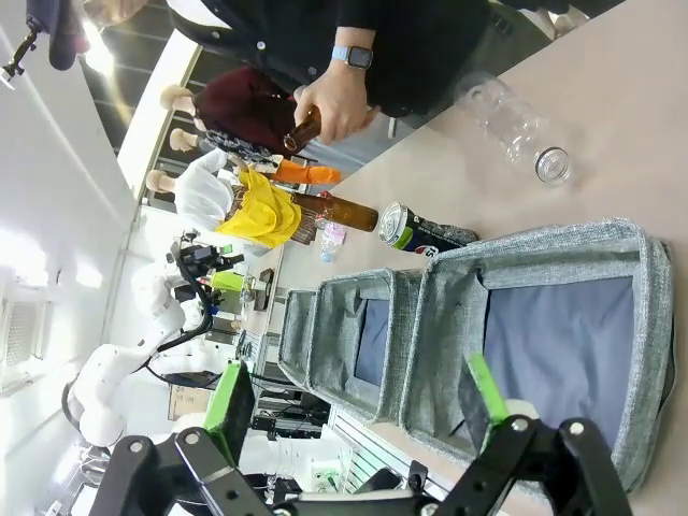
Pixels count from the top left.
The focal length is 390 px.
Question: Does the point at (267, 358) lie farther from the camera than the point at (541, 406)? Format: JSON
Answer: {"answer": true}

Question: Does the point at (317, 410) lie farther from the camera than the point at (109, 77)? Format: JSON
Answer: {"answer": false}

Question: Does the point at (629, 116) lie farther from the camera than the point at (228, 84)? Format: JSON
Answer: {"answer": false}

